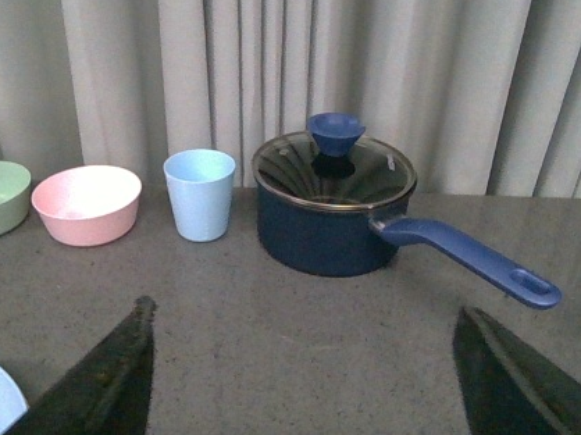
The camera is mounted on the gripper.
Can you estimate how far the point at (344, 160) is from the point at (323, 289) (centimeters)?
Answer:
About 13.8 centimeters apart.
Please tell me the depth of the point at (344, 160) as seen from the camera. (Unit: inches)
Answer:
Somewhere near 22.8 inches.
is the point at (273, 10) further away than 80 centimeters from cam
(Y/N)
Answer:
N
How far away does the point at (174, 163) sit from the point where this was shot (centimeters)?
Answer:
59.0 centimeters from the camera.
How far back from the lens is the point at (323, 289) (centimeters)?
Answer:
The camera is 53.5 centimeters from the point at (323, 289).
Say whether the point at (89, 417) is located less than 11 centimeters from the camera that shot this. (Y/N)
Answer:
Y
